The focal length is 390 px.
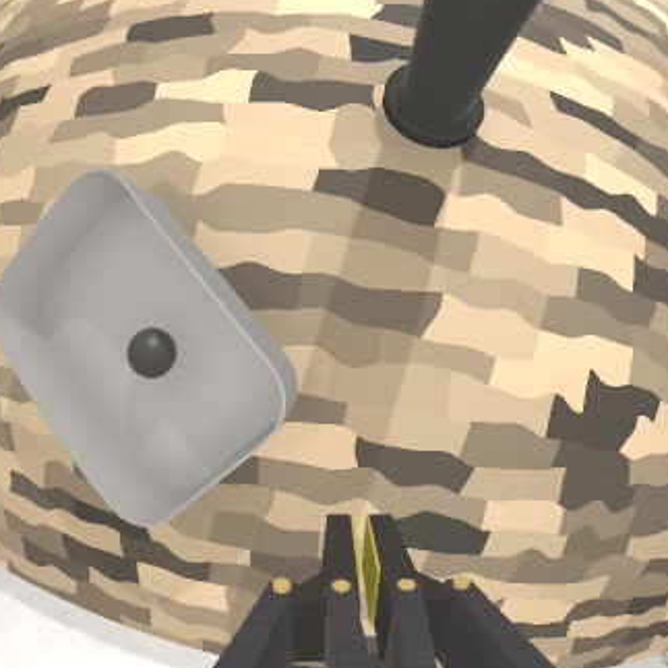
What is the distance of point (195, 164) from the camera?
31.6 centimetres

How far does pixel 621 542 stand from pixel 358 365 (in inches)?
14.89

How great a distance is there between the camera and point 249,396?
12.43 inches

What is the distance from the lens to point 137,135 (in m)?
0.32

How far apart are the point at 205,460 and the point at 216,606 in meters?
0.18

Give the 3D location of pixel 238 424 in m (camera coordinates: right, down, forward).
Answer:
(-0.082, 0.077, 0.316)

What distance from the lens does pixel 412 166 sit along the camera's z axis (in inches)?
12.31

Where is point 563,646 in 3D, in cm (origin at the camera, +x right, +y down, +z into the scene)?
(31.1, 38.5, 31.7)

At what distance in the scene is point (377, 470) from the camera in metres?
0.32

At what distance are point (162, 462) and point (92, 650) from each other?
17.10 inches

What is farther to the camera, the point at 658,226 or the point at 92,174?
the point at 658,226

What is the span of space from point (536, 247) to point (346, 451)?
0.25 metres

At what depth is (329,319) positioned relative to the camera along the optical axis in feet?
1.04

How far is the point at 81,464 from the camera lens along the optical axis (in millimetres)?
254

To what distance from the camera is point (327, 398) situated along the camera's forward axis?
31.7 centimetres

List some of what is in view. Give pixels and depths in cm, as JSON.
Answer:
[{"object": "bin", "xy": [87, 329], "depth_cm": 31.8}, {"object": "ball", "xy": [152, 352], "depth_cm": 27.6}]

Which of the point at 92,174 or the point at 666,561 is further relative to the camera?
the point at 666,561
